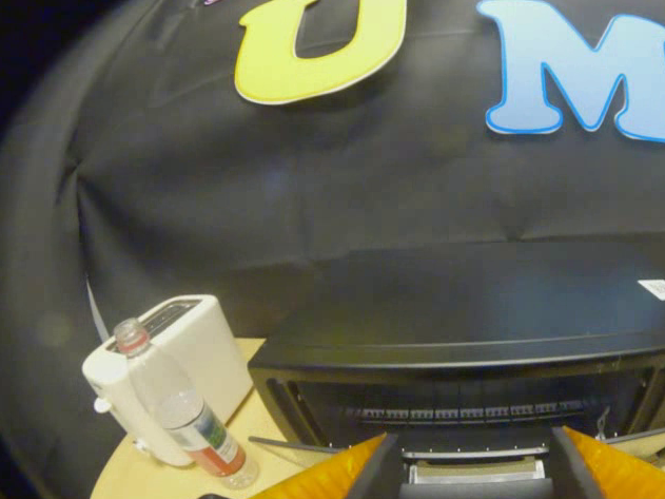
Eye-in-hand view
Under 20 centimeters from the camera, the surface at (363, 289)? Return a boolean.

false

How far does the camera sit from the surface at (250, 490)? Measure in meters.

0.283 meters

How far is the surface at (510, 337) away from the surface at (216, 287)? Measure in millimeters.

596 millimeters

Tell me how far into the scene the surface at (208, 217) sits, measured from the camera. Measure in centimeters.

60.2 centimeters

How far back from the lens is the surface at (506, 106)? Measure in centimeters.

38.9 centimeters

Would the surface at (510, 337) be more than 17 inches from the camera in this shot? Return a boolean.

false

